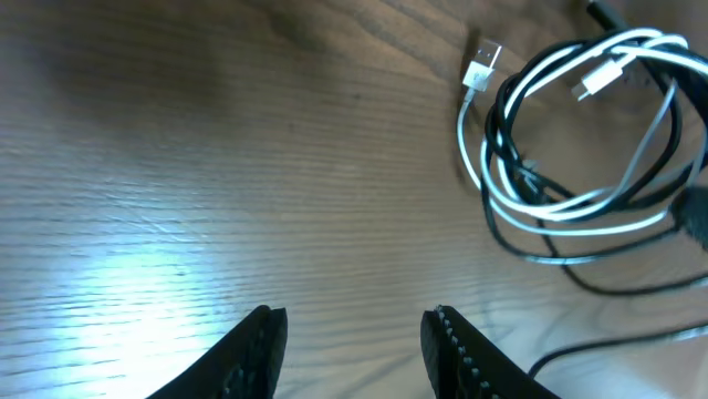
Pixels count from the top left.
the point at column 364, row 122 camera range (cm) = 18.9
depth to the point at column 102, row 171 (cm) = 13.6
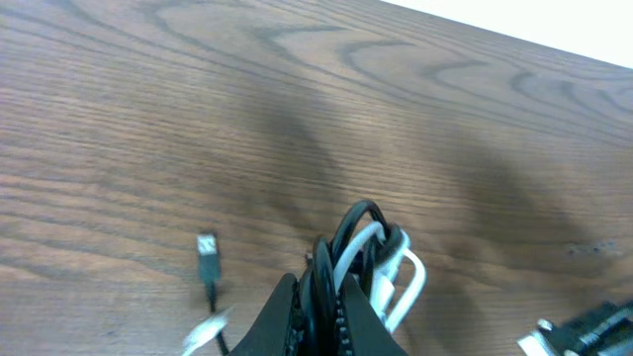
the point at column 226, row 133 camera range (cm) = 28.5
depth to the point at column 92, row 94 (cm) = 26.4
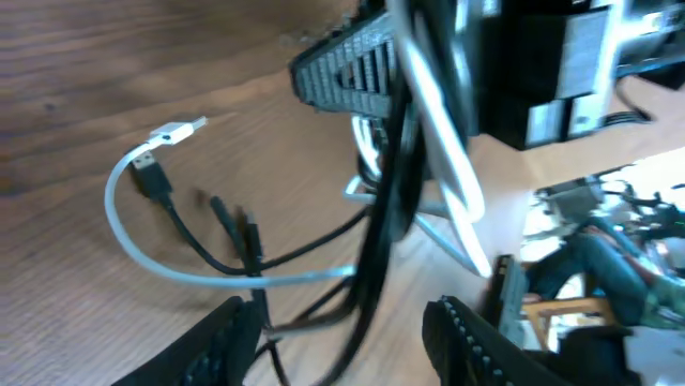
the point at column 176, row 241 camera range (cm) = 22.6
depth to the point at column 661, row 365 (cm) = 30.0
